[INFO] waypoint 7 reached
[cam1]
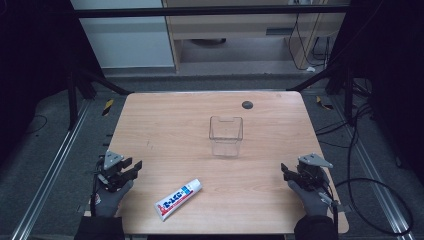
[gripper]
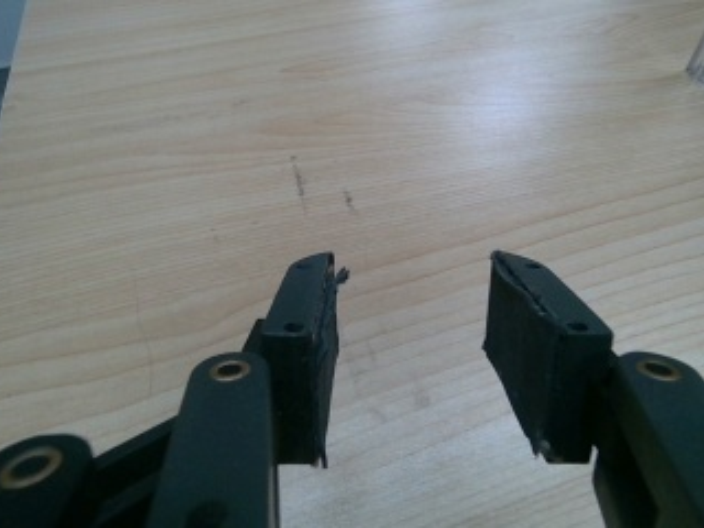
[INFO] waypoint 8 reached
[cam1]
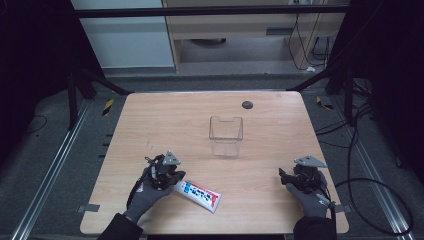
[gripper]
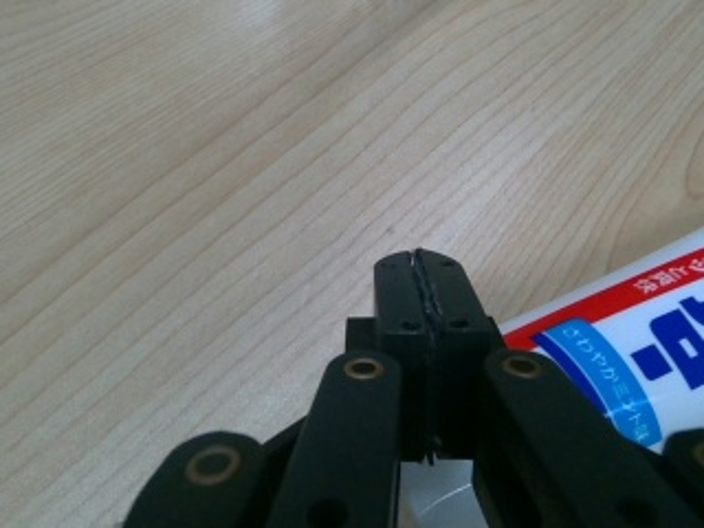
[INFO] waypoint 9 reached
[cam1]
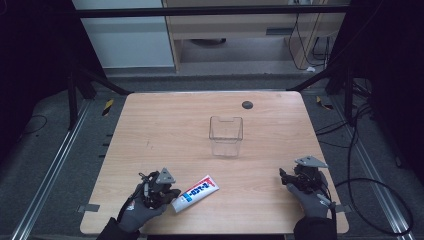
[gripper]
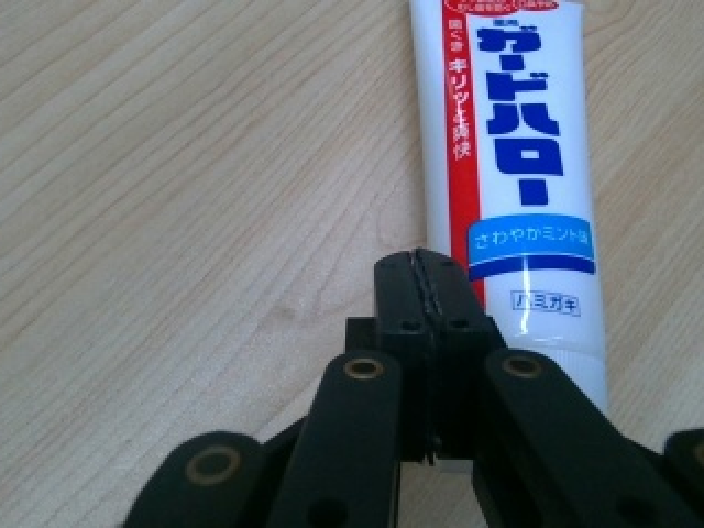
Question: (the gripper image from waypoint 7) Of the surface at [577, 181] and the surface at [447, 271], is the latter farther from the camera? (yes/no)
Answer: no

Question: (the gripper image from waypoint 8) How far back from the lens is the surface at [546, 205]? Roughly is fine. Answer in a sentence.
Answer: The distance between the camera and the surface at [546, 205] comes out to 0.15 m.

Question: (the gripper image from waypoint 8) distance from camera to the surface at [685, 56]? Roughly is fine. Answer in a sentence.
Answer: The depth of the surface at [685, 56] is 0.18 m.

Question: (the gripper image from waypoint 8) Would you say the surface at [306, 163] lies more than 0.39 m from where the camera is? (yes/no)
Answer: no

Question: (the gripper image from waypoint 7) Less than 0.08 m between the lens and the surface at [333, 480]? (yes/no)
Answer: no

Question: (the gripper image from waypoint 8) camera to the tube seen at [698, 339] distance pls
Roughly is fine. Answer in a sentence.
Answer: The range from the camera to the tube seen at [698, 339] is 0.11 m.

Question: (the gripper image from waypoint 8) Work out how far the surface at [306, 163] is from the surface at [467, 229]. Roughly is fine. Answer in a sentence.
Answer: The distance from the surface at [306, 163] to the surface at [467, 229] is 0.06 m.

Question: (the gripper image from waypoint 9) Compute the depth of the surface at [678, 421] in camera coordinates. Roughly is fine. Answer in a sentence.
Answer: From the lens, the surface at [678, 421] is about 0.13 m away.

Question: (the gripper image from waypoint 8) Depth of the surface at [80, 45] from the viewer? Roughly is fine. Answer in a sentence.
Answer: The estimated depth of the surface at [80, 45] from the camera is 0.18 m.

